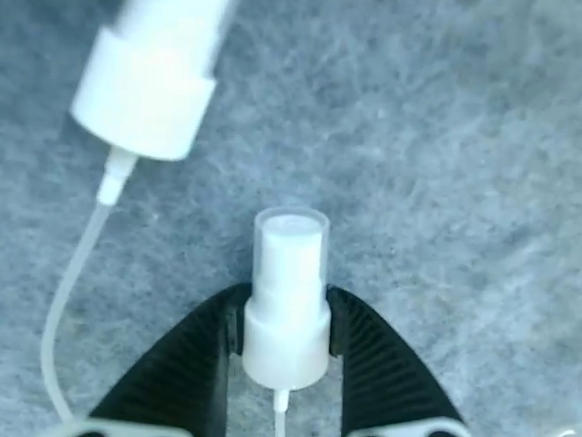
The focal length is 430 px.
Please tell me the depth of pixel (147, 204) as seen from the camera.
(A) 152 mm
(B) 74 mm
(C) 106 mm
(C)
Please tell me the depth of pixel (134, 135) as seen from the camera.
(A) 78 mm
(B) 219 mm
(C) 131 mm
(A)
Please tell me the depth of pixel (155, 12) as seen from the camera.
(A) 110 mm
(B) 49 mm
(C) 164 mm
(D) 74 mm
(D)
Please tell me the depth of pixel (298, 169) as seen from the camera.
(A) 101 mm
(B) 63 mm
(A)
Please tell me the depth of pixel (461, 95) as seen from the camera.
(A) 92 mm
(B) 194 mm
(A)
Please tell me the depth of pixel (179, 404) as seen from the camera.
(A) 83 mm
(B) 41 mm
(A)
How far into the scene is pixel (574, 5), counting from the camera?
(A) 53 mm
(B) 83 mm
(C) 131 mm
(B)
